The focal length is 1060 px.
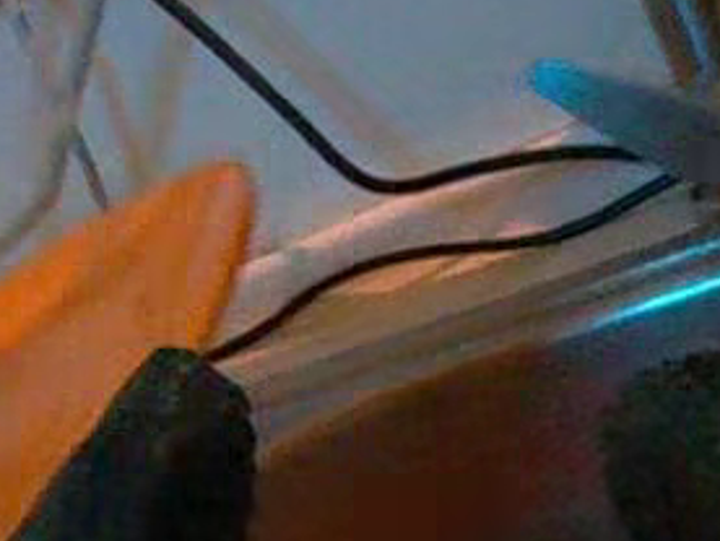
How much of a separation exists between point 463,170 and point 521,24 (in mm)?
63

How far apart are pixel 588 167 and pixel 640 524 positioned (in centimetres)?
33.8

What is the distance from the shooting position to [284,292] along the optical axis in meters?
0.489

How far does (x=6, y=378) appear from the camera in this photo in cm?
27.4

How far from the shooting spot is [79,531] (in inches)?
2.72

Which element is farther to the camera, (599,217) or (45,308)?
(599,217)

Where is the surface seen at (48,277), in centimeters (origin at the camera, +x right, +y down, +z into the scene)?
(-9.1, 0.2, 30.1)

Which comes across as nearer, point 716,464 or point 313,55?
point 716,464

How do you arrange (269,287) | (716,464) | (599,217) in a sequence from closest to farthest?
1. (716,464)
2. (599,217)
3. (269,287)

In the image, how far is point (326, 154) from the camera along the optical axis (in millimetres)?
378

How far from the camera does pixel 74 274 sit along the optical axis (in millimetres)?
290

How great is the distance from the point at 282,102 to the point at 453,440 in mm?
138

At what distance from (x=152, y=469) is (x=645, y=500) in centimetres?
4.4

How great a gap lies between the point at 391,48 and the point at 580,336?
0.147 metres

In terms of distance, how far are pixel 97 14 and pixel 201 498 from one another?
0.344 meters

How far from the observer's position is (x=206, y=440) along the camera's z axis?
0.284 ft

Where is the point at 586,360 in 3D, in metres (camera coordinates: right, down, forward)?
(0.079, 0.032, 0.361)

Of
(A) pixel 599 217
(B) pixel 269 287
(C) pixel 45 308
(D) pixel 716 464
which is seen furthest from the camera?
(B) pixel 269 287

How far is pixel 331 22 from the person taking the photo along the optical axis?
43.3 centimetres

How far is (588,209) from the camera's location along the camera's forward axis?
421mm

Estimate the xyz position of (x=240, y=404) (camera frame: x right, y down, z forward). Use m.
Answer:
(-0.011, 0.013, 0.096)

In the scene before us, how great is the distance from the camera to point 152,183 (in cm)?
49.1
